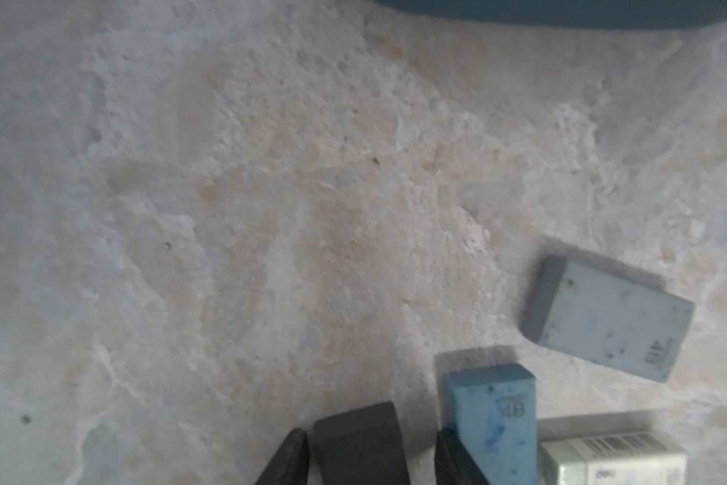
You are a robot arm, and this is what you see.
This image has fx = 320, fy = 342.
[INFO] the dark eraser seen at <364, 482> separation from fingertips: 0.010 m.
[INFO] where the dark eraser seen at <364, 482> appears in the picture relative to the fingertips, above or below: Below.
